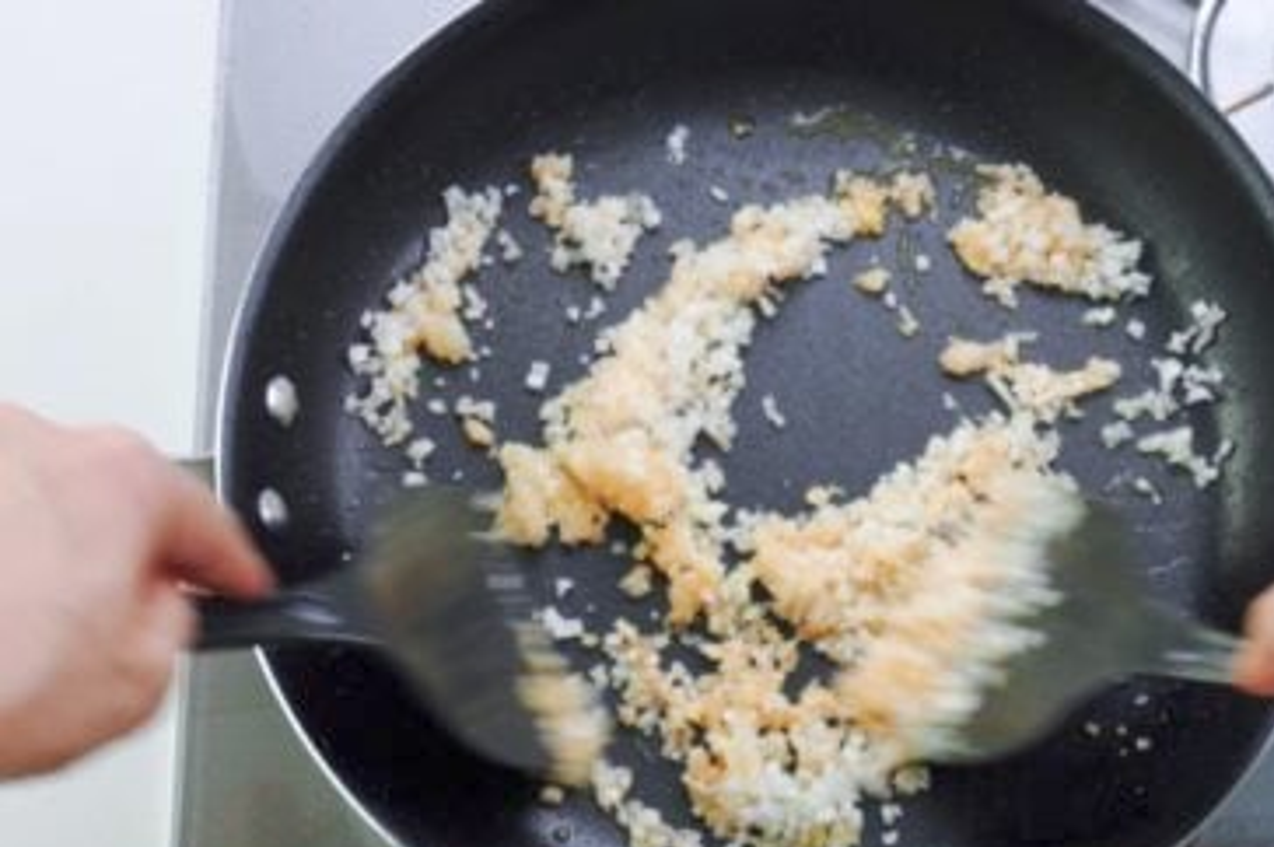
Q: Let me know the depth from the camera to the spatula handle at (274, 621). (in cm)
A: That's 87.9cm.
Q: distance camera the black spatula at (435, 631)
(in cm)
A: The depth is 90.8cm.
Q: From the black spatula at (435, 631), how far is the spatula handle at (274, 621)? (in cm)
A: I'd say 4.7cm.
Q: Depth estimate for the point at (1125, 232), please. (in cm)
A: It's roughly 105.4cm from the lens.
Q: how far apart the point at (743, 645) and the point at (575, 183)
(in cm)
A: Close to 15.3cm.
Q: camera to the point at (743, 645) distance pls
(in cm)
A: Roughly 100.4cm.
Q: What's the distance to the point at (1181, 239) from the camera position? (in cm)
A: The camera is 104.6cm from the point at (1181, 239).
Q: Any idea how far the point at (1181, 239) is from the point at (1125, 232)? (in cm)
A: It comes to 1.8cm.
